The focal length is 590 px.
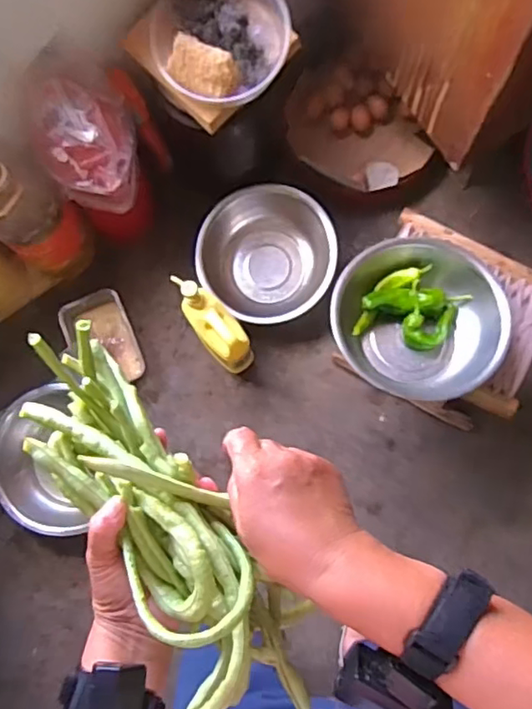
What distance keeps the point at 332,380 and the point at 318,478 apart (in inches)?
34.90

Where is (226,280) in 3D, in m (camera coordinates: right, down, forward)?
(-0.083, -0.143, 1.286)

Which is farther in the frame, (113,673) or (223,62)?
(223,62)

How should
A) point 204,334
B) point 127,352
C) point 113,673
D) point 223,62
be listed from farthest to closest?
point 127,352 > point 204,334 > point 223,62 > point 113,673

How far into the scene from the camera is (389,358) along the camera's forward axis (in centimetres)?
102.4

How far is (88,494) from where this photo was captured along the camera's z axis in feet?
1.294

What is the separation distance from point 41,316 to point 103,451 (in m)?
0.994

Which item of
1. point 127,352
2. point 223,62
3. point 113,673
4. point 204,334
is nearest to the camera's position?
point 113,673

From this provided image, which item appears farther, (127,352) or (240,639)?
(127,352)

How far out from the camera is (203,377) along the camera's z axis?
4.157 feet

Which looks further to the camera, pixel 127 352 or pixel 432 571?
pixel 127 352

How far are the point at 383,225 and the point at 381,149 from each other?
0.156 meters

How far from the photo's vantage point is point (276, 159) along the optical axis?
122.7cm

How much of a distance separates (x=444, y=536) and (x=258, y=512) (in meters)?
0.931

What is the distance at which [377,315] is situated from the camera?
1043mm

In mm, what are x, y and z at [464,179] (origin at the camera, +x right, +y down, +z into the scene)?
(402, -339, 1297)

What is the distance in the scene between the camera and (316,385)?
125.2cm

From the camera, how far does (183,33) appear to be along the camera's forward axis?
3.199ft

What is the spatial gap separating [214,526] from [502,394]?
740 mm

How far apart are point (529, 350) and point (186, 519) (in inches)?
32.06

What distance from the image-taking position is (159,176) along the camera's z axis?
4.043ft

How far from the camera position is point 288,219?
1.217 metres

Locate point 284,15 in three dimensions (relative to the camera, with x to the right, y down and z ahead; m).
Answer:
(0.026, -0.493, 0.999)
